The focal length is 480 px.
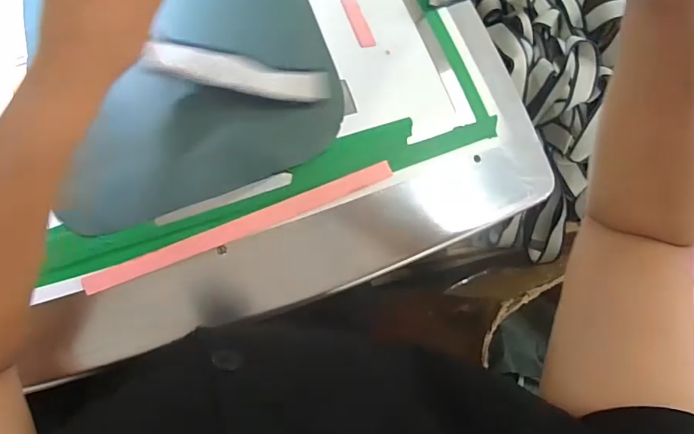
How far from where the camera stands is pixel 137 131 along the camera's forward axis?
36.2cm

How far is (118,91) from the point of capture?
0.357m

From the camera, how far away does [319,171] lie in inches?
16.38

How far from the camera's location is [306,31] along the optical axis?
0.434 m

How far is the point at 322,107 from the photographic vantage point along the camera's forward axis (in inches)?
16.78

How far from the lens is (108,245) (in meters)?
0.355

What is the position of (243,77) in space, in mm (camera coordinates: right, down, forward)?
(-89, -120, 394)

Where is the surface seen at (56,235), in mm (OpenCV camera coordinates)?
(-237, 21, 342)

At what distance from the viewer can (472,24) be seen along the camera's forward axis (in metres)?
0.499

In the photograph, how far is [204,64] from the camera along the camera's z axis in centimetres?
37.8

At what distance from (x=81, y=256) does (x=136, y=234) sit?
5.2cm

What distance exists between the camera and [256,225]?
1.282 feet

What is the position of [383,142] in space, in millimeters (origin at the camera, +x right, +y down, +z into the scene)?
(34, -68, 440)
